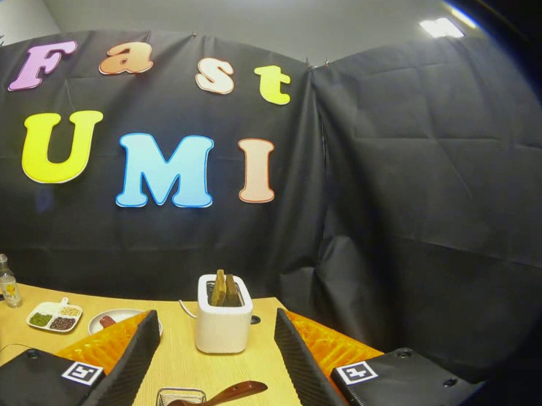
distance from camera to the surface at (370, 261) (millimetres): 851
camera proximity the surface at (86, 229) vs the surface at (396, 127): surface at (86, 229)
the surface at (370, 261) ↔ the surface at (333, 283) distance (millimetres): 189
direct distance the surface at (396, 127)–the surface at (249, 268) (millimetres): 910
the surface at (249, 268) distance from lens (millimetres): 997
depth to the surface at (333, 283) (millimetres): 913
